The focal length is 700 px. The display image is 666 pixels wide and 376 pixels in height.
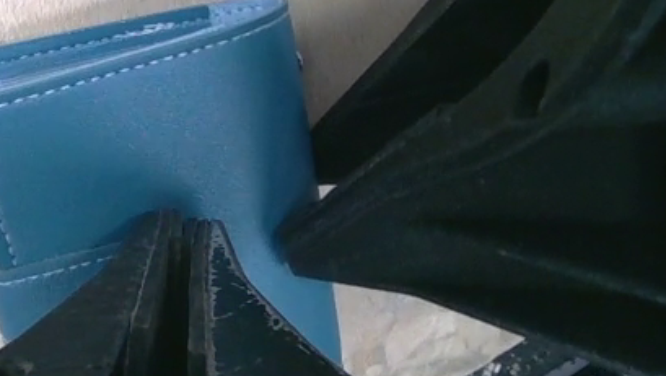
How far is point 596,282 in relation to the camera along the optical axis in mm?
125

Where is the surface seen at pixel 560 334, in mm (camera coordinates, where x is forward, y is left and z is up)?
(140, -41, -26)

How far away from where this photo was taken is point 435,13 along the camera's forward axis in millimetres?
143

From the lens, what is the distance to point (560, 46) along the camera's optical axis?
0.093 metres

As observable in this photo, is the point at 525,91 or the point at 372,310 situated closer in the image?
the point at 525,91

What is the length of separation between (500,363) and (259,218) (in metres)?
0.124

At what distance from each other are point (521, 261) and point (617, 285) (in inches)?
0.60

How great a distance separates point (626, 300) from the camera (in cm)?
13.8

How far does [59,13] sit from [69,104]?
0.089 feet

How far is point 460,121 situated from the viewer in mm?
114

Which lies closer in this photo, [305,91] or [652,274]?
[652,274]

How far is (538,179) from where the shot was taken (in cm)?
12.4

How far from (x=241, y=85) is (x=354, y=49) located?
4.4 cm

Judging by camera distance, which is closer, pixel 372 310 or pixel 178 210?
pixel 178 210

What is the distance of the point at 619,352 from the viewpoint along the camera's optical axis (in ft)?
0.442

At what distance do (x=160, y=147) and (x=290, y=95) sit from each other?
3.3 centimetres

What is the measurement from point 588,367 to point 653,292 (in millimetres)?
161

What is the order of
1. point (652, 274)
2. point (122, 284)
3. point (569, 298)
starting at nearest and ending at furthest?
point (122, 284), point (652, 274), point (569, 298)

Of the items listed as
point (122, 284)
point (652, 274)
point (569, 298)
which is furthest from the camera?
point (569, 298)

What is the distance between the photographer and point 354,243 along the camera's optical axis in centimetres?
14.8

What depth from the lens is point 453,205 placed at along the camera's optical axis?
13.3 centimetres

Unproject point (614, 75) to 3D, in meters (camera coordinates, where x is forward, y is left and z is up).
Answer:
(0.087, -0.032, 0.013)

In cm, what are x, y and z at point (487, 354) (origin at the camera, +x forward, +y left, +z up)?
(24.5, -4.8, -5.3)
